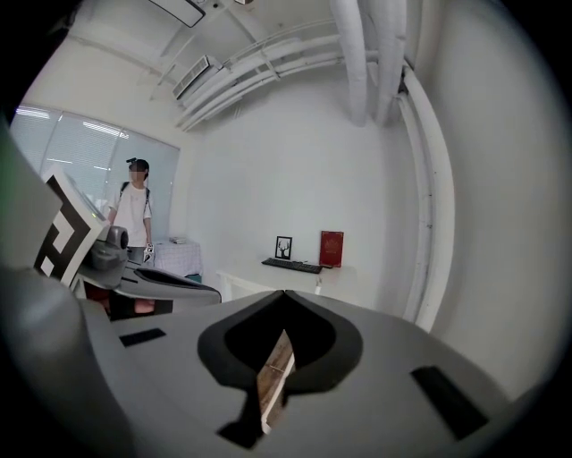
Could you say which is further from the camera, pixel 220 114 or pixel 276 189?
pixel 220 114

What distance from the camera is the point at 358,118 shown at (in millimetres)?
882

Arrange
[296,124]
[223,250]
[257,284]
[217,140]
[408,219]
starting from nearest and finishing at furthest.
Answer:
[257,284] → [408,219] → [296,124] → [223,250] → [217,140]

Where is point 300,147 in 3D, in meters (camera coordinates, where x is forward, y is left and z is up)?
(1.175, -0.122, 0.749)

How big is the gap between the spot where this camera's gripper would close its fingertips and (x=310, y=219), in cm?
104.4

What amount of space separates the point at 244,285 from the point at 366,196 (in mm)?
1045

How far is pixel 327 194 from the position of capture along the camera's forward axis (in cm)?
107.0

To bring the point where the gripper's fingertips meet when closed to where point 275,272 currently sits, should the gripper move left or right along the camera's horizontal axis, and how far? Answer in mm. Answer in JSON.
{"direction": "left", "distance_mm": 69}

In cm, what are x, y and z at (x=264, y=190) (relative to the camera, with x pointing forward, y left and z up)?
(132.9, 24.0, 35.4)

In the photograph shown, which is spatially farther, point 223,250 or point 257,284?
point 223,250

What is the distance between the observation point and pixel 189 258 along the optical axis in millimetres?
1669

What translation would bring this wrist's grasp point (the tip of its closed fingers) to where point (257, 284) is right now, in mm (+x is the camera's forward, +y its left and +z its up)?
(514, 139, -234)

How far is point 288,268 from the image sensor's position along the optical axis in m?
0.90

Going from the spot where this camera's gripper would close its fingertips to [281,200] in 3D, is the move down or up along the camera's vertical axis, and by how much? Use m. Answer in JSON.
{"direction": "up", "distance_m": 0.289}

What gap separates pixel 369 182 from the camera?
3.061 feet

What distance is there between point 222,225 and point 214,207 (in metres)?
0.31

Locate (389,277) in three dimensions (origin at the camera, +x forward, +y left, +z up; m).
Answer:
(0.842, -0.761, -0.388)

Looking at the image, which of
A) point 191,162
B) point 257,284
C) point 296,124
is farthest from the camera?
point 191,162

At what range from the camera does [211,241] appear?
1671 millimetres

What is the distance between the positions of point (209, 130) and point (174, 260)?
2.24m

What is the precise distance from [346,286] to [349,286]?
2.2 centimetres

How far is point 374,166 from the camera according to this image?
0.92m

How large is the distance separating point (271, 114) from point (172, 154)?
181.8 cm

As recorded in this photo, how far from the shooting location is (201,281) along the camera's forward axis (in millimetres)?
1749

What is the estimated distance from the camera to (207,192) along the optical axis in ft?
5.74

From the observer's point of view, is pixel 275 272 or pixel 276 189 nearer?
pixel 275 272

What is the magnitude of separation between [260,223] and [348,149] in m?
1.05
